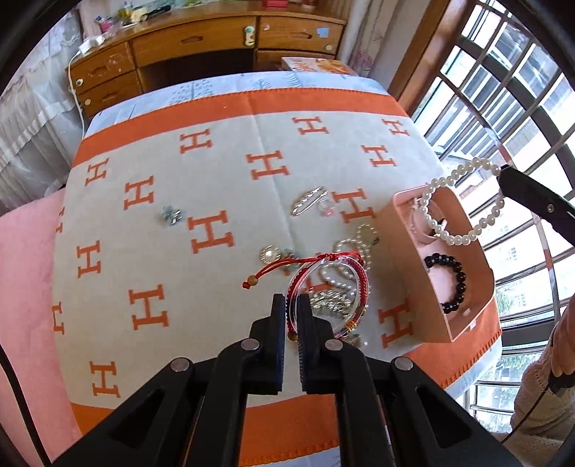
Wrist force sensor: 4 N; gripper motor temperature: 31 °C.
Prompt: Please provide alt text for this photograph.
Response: Robotic grippers hold a red bracelet and a string of white beads above a patterned table with assorted jewelry and an open pink box.

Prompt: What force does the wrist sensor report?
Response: The wrist sensor reports a force of 4 N.

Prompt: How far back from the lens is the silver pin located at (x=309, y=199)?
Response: 0.266 m

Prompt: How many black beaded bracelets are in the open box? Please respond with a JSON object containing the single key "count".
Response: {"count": 1}

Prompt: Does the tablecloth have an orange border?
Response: Yes, the tablecloth has an orange border.

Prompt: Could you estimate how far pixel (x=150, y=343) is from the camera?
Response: 0.180 m

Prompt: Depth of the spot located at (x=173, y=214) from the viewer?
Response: 0.234 m

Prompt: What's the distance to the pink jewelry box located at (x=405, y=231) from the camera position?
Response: 0.216 m

